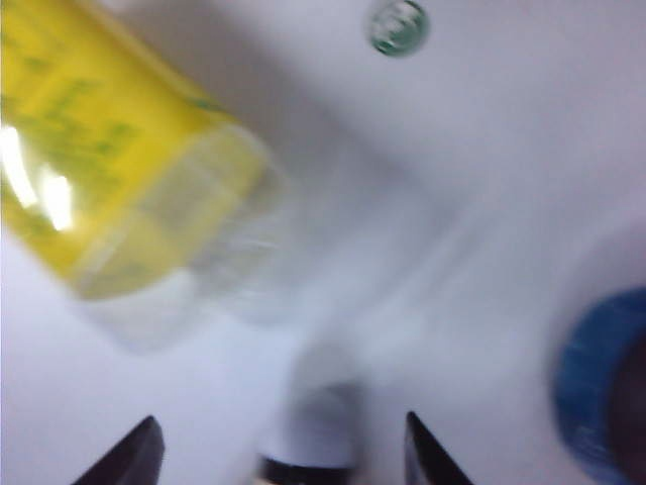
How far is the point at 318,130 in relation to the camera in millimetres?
146

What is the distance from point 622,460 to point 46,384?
17.5 centimetres

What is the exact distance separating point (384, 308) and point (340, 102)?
0.066 metres

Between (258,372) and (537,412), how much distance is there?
0.086 metres

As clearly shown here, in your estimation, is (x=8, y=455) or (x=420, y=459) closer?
(x=420, y=459)

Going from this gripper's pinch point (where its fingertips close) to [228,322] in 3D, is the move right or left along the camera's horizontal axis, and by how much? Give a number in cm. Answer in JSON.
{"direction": "left", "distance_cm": 2.4}

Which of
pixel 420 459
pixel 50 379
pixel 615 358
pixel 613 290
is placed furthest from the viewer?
pixel 50 379

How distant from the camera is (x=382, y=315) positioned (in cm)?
14.3

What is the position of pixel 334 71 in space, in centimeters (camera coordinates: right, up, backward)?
(0.2, 5.4, -14.6)

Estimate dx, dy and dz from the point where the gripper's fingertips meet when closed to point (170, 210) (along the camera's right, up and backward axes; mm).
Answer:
(-25, 44, -3)

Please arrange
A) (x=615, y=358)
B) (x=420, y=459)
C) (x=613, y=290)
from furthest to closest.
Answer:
(x=613, y=290) > (x=615, y=358) > (x=420, y=459)

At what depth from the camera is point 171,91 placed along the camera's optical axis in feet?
0.321

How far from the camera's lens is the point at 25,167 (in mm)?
97

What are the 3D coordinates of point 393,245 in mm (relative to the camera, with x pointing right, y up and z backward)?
(20, -1, -143)

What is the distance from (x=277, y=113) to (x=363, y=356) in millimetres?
82

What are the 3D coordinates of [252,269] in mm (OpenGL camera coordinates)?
(-25, -9, -149)

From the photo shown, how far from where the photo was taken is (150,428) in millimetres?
88

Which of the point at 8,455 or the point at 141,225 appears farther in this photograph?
the point at 8,455

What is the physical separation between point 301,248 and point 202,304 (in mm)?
38

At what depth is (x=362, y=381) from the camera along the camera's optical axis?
14.4 cm

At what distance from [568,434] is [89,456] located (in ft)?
0.498

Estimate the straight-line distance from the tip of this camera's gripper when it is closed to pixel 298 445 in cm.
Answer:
2.8

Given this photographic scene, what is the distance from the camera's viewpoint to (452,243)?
0.140m

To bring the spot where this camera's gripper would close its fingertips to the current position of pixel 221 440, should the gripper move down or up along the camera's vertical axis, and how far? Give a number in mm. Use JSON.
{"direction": "down", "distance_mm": 28}

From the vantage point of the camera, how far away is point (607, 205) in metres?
0.134

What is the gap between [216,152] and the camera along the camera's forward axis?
101 mm
